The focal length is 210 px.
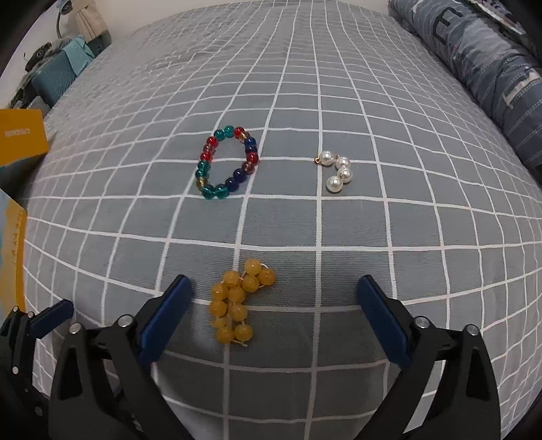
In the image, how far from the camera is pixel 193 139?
0.579 ft

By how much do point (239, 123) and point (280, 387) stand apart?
213mm

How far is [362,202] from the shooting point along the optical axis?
13.9cm

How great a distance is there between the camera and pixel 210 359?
3.77 inches

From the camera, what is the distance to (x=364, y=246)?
0.408 ft

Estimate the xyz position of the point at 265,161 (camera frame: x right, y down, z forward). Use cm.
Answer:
(-0.9, -4.6, 15.8)

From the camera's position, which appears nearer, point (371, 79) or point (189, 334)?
point (189, 334)

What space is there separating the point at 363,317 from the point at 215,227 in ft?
0.356

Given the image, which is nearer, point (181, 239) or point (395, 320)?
point (395, 320)

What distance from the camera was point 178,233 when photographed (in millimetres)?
132

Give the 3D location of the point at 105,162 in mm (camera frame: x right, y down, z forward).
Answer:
(-197, -67, 173)

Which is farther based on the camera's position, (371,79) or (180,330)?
(371,79)

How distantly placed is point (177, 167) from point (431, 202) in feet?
0.705

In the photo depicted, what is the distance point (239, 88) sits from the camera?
22.3cm

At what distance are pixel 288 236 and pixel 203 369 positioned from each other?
0.320 ft

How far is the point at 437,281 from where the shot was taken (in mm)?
110

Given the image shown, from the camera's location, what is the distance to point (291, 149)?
0.164m
